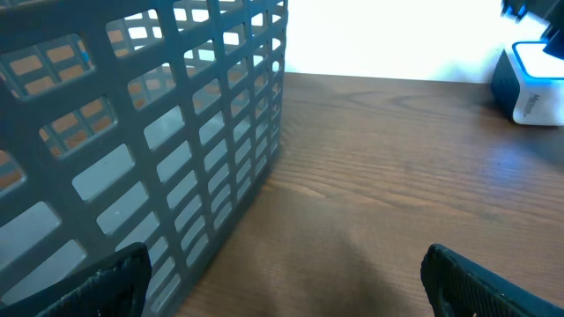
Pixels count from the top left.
Input: For pixel 397,21 and pixel 493,298, whose distance to the camera is larger?
Output: I think pixel 397,21.
Input: Where along the depth axis is pixel 45,196, counting from the camera?
Output: Roughly 9.8 centimeters from the viewpoint.
Input: camera to pixel 539,167 distance pls
Output: The depth is 34.8 centimeters.
Input: depth of pixel 530,49
Output: Depth: 43.3 centimeters.
Input: which one closer to camera, pixel 244,36 or pixel 181,294?
Output: That's pixel 244,36.
Input: Work out how far pixel 244,36 is from pixel 493,298.
Output: Estimated: 18.3 centimeters.
Input: Give the 3D distance separating pixel 530,49 and pixel 45,196.
Output: About 59.6 centimeters apart.
